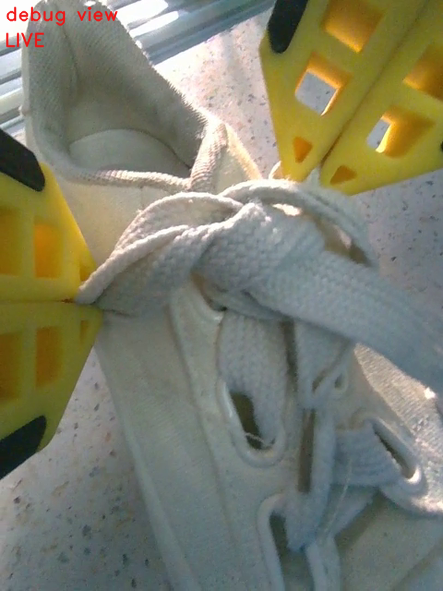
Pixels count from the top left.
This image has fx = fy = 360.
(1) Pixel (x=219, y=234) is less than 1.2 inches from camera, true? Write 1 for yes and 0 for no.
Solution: 0
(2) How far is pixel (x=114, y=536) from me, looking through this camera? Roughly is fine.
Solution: The range from the camera to pixel (x=114, y=536) is 5 inches.
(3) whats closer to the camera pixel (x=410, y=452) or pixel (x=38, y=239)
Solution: Between pixel (x=38, y=239) and pixel (x=410, y=452), the nearer to the camera turns out to be pixel (x=38, y=239).
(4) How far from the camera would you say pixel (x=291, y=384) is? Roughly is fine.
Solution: The range from the camera to pixel (x=291, y=384) is 3 inches.
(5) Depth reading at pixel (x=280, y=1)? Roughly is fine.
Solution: Pixel (x=280, y=1) appears at a camera distance of 3 inches.
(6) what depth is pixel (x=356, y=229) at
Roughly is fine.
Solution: Measured from the camera, pixel (x=356, y=229) is 3 inches away.
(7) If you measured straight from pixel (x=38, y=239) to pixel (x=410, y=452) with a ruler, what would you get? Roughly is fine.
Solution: The distance separating pixel (x=38, y=239) and pixel (x=410, y=452) is roughly 4 inches.
